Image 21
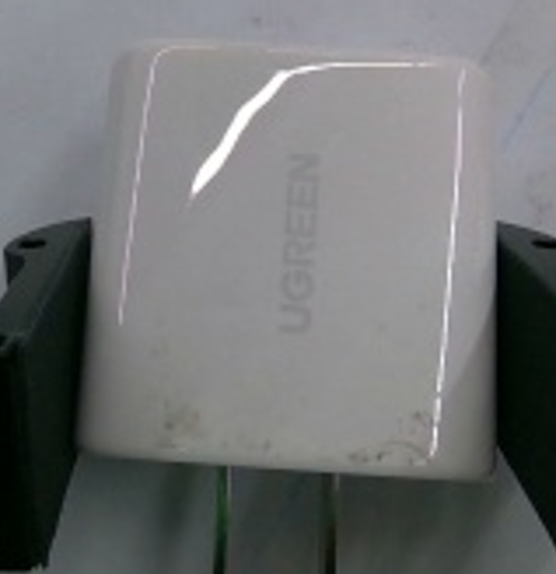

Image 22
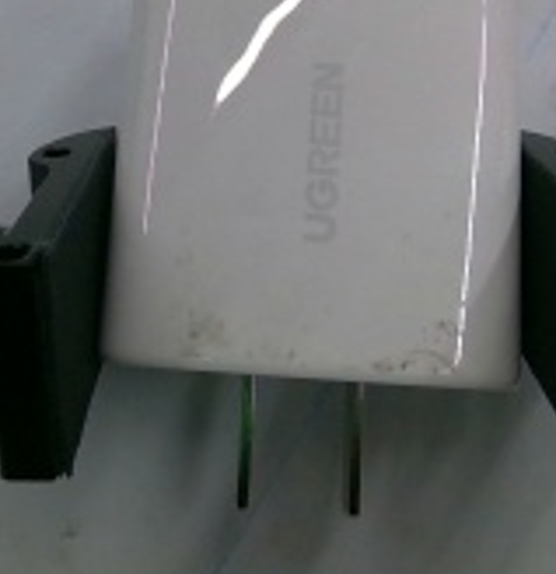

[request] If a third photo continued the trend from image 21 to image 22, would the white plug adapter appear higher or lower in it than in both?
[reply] higher
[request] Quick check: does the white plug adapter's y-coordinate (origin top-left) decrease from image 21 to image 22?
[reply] yes
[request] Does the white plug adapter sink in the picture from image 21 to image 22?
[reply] no
